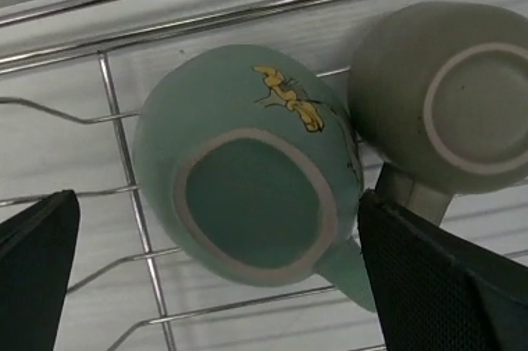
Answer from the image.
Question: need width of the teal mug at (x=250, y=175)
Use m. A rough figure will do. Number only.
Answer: 0.07

